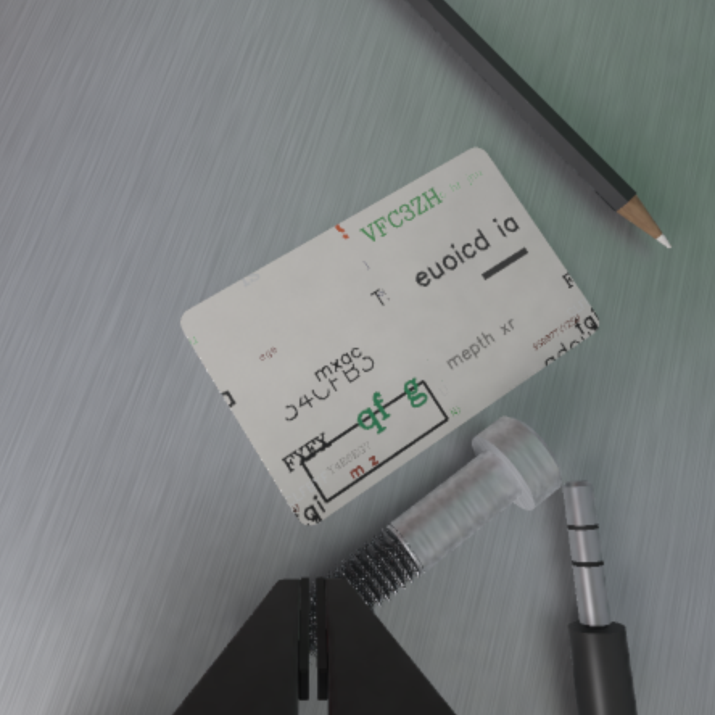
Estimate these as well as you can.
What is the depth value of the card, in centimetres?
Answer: 16 cm from the camera.
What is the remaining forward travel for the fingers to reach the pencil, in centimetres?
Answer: Around 9 cm to go.
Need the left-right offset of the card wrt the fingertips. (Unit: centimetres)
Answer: 2 cm to the right, more or less.
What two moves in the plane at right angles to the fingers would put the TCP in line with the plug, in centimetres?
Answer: Slide 6 cm to the right and 3 cm down.
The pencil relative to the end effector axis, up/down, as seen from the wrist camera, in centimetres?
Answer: Just 8 cm up.
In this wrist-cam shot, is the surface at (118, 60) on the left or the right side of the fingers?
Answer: That's left.
